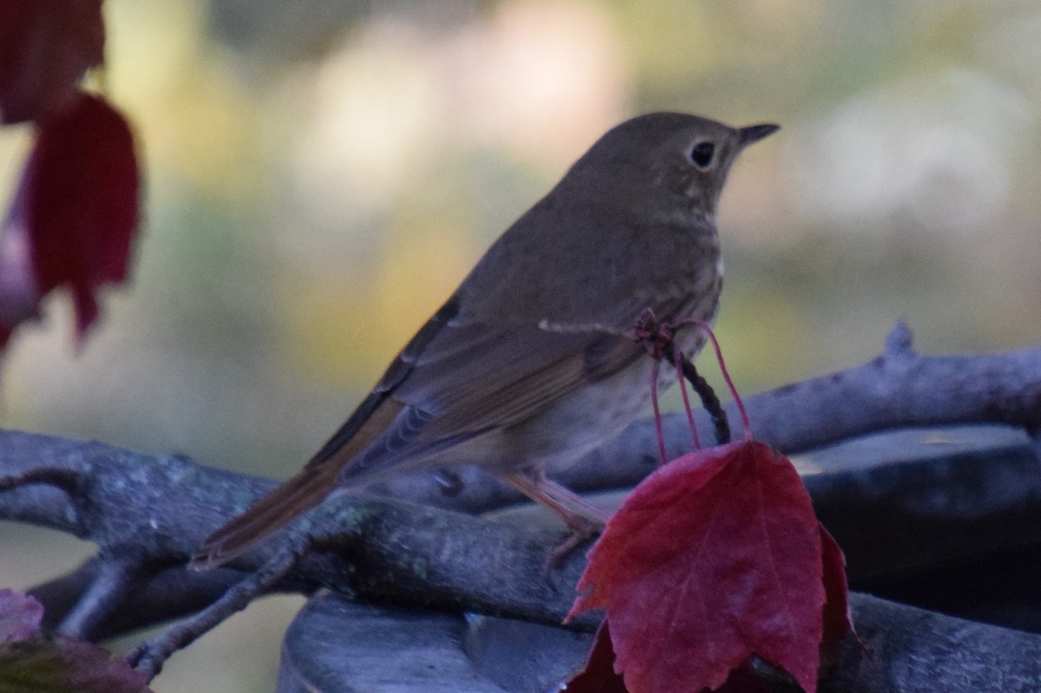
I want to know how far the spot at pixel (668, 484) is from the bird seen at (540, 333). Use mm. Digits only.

164

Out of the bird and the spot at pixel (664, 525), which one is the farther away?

bird

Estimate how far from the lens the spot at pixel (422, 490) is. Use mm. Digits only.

518

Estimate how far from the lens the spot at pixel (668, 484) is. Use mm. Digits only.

302

